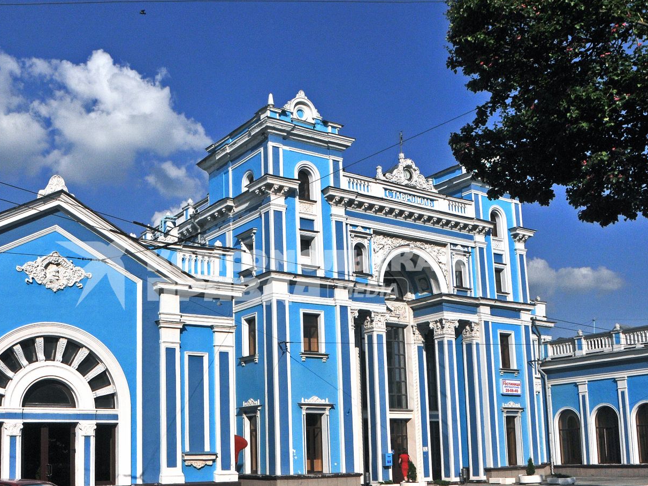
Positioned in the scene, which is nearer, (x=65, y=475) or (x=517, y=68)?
(x=517, y=68)

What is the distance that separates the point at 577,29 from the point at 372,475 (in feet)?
86.7

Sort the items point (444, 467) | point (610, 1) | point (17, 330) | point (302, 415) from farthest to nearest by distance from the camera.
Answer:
1. point (444, 467)
2. point (302, 415)
3. point (17, 330)
4. point (610, 1)

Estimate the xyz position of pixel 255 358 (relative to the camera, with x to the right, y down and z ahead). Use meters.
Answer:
(-2.70, 4.57, 31.91)

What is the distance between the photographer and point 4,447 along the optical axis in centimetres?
2010

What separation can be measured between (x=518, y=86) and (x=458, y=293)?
90.8 feet

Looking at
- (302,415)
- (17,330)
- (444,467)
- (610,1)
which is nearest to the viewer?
(610,1)

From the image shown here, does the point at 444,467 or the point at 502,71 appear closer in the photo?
the point at 502,71

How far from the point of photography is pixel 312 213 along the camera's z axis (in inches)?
1310

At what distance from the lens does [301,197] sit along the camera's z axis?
33.3m

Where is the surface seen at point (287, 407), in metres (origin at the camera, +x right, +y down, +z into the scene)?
(-1.37, 6.18, 30.53)

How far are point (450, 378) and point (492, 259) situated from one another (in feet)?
21.5

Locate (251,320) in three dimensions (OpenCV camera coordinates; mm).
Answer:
(-2925, 3108, 32583)

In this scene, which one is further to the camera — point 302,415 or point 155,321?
point 302,415

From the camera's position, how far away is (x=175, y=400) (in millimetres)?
22283

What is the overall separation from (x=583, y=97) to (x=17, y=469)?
16652mm

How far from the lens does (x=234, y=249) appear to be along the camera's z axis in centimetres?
2439

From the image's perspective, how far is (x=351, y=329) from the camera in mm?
33051

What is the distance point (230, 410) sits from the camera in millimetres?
23257

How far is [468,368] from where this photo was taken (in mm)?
37386

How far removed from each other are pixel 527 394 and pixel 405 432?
696cm

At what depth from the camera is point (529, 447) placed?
3848 cm

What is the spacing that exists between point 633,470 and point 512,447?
580 centimetres
